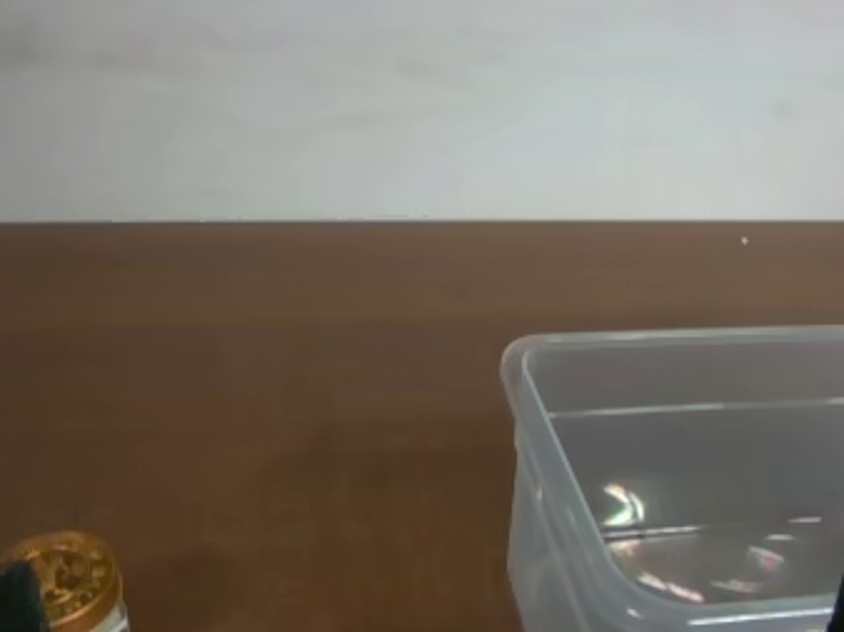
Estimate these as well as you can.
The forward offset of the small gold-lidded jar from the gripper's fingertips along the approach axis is 12cm.
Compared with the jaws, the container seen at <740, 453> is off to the right.
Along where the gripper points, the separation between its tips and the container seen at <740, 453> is 20cm.
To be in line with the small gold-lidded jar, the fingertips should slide 12cm to the left.
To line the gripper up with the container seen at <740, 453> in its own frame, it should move 12cm to the right and 13cm down.
